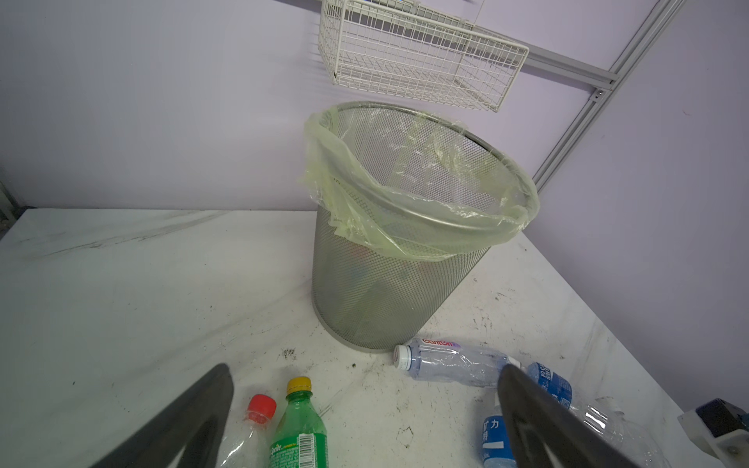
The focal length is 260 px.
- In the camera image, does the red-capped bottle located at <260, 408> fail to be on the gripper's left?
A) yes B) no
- B)
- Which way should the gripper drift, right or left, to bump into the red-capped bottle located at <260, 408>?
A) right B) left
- B)
